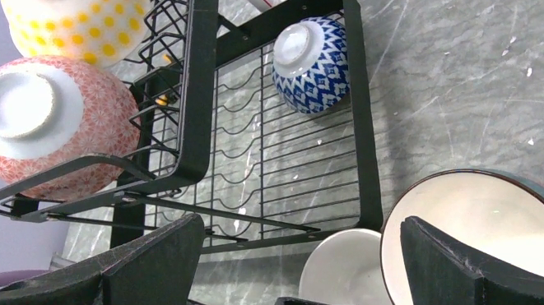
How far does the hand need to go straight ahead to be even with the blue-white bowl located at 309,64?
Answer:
254 mm
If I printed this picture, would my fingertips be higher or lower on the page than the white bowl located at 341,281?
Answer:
higher
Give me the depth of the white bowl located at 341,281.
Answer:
366 mm
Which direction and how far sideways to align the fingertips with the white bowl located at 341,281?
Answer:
32 mm to the right
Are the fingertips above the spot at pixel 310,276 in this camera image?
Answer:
yes
